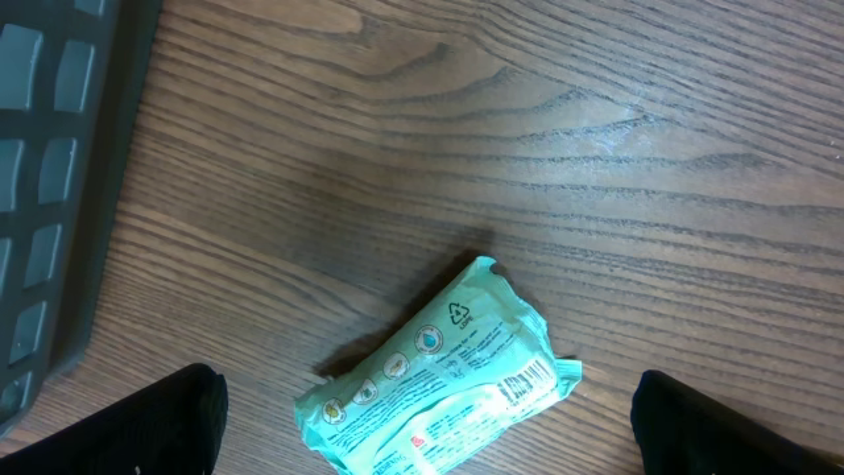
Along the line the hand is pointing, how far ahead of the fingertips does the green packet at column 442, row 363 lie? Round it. The green packet at column 442, row 363: 8 centimeters.
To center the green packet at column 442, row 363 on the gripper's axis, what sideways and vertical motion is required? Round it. It's 1 centimeter right and 6 centimeters down.
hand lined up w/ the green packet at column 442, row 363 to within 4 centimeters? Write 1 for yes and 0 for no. 0
